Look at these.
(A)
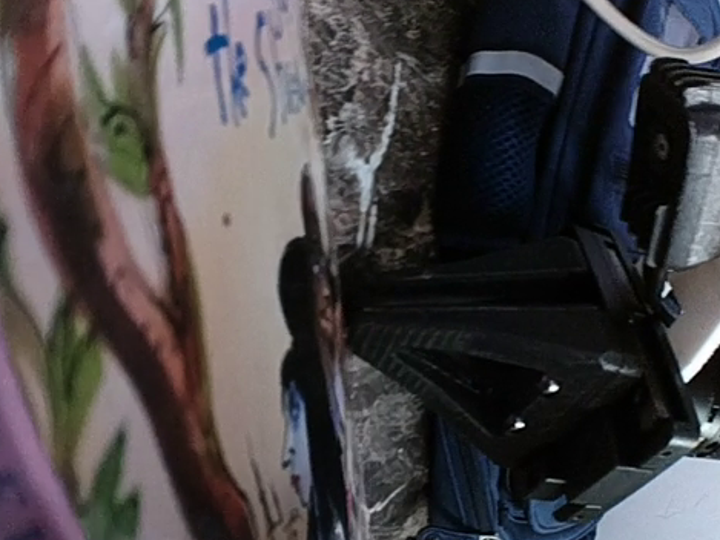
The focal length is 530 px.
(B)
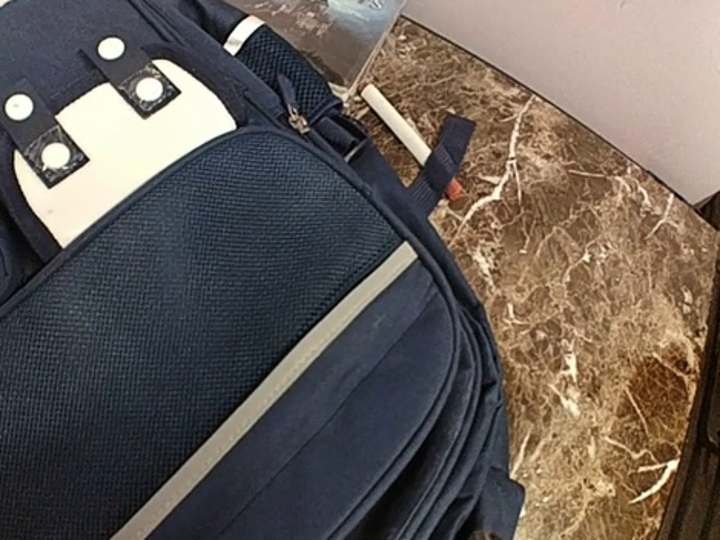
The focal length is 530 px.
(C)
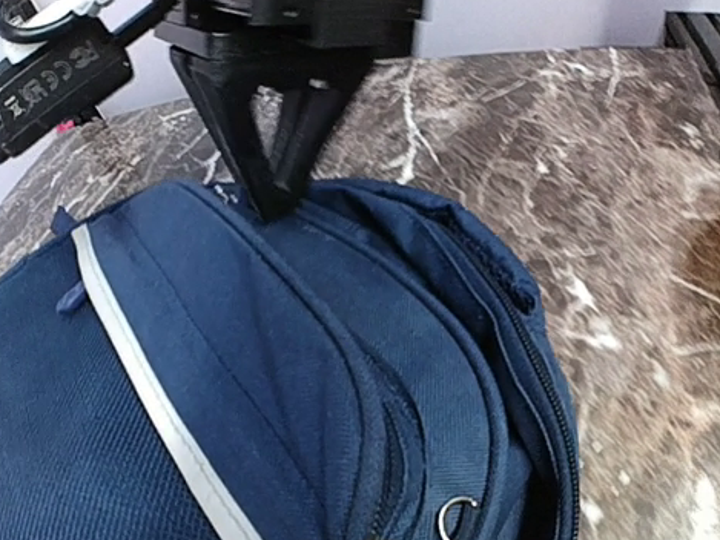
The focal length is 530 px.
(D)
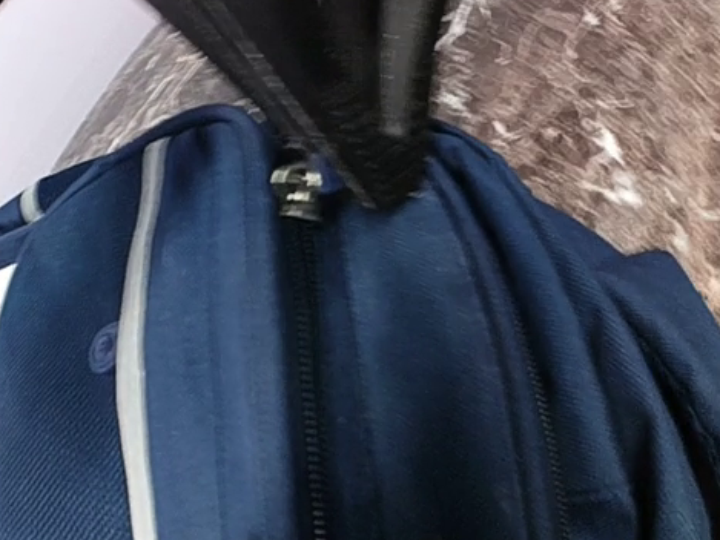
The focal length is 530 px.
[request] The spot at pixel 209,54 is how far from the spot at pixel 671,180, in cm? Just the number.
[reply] 18.0
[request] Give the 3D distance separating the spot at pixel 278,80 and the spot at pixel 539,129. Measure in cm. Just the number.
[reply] 17.7
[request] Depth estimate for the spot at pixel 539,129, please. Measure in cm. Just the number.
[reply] 23.2
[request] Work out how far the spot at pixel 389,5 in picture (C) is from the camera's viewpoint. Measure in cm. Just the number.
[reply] 14.7
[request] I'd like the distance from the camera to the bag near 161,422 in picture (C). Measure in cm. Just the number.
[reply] 13.5
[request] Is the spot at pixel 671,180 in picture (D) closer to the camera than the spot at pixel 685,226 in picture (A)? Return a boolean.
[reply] false
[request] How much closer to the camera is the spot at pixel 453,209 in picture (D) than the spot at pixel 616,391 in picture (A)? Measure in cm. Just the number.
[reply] 2.7
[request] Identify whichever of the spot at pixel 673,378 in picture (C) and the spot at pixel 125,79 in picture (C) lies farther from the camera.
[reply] spot at pixel 673,378 in picture (C)
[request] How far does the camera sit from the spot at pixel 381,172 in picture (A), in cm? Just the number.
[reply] 18.3
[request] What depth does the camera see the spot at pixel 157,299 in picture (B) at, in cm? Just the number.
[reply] 20.3
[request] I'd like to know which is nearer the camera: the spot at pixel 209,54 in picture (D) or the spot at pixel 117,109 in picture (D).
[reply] spot at pixel 209,54 in picture (D)
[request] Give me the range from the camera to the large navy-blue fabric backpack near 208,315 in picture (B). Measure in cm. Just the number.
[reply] 20.8
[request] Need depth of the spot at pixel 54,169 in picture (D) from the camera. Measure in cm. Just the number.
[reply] 55.1
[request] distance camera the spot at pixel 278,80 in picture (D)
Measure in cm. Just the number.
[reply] 8.9
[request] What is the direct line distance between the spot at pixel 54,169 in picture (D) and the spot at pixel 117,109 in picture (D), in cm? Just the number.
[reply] 11.5
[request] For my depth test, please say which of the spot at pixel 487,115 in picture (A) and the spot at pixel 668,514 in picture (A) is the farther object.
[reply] spot at pixel 668,514 in picture (A)
